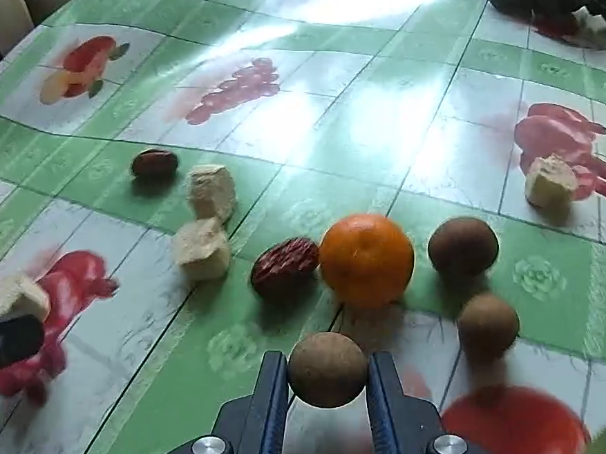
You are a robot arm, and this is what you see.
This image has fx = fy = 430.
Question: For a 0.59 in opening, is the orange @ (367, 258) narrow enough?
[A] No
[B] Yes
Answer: A

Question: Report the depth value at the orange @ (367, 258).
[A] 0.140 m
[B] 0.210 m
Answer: A

